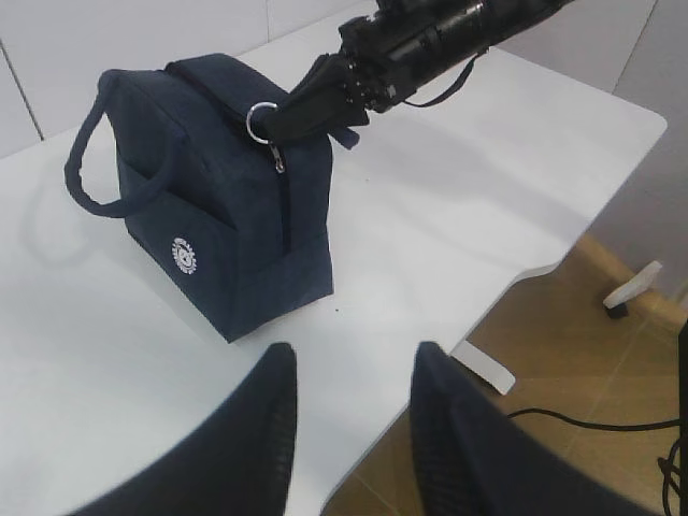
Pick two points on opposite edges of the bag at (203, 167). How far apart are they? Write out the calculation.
True span ≈ 26.8 cm
Opposite edges: (102, 74), (331, 284)
Span in the image = √((331 − 102)² + (284 − 74)²) = 311 px
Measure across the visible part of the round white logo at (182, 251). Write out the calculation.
True span ≈ 3.4 cm
Opposite edges: (178, 238), (190, 274)
Span in the image = √((190 − 178)² + (274 − 238)²) = 38 px
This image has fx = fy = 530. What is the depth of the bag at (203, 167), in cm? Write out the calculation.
Depth = focal length × true span ÷ span in the image = 530 × 26.8 ÷ 311 = 45.7 cm
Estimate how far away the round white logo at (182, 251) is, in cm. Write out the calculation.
Depth = focal length × true span ÷ span in the image = 530 × 3.4 ÷ 38 = 47.4 cm
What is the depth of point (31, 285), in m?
0.524
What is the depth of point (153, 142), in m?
0.429
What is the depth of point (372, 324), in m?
0.519
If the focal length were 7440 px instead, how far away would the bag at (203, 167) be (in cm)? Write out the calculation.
Depth = focal length × true span ÷ span in the image = 7440 × 26.8 ÷ 311 = 641.1 cm
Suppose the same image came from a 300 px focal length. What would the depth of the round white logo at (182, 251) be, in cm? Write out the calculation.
Depth = focal length × true span ÷ span in the image = 300 × 3.4 ÷ 38 = 26.8 cm
